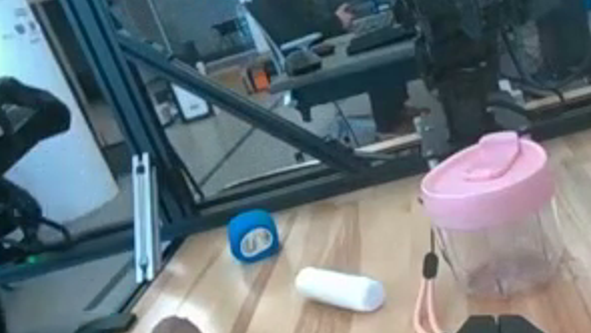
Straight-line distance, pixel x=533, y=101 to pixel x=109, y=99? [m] 0.496
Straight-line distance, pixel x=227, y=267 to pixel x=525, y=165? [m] 0.359
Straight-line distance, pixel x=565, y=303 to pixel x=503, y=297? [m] 0.048
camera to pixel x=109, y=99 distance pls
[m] 0.787
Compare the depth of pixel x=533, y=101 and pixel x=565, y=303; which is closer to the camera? pixel x=565, y=303
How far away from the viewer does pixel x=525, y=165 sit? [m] 0.413
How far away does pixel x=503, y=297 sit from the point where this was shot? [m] 0.435
